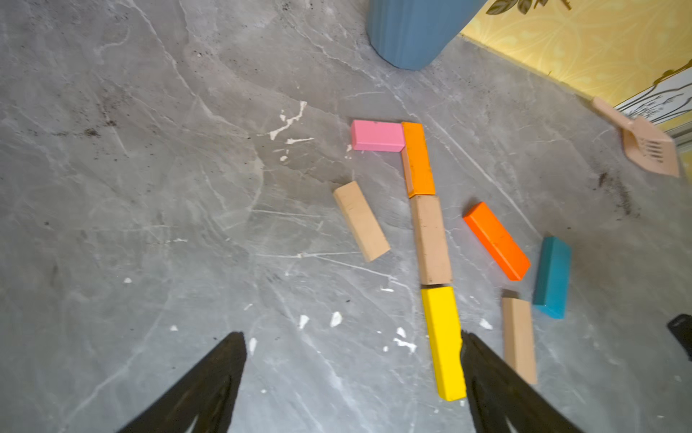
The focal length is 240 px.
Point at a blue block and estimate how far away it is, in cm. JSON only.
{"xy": [556, 253], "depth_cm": 30.1}
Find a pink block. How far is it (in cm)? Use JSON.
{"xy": [376, 136], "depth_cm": 27.3}
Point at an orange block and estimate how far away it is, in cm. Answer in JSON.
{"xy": [481, 220], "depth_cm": 28.3}
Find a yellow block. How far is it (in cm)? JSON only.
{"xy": [438, 298], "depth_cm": 23.9}
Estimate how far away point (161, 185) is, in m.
0.21
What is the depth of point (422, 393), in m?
0.22
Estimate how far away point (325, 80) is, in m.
0.29
